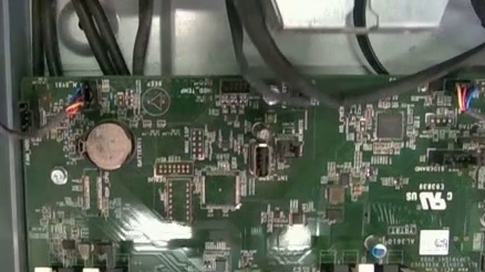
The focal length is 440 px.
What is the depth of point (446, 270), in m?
0.197
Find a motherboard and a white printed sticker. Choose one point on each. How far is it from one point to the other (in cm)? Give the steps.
Motherboard: at (380, 222), depth ≈ 19.6 cm
White printed sticker: at (434, 241), depth ≈ 19.6 cm
Offset in the image plane ≈ 2.6 cm
Depth offset = 19.6 − 19.6 = 0.0 cm
Distance = √(offset in the image plane² + depth offset²) = √(2.6² + 0.0²) = 2.6 cm
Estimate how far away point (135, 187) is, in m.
0.197
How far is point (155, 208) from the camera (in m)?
0.198
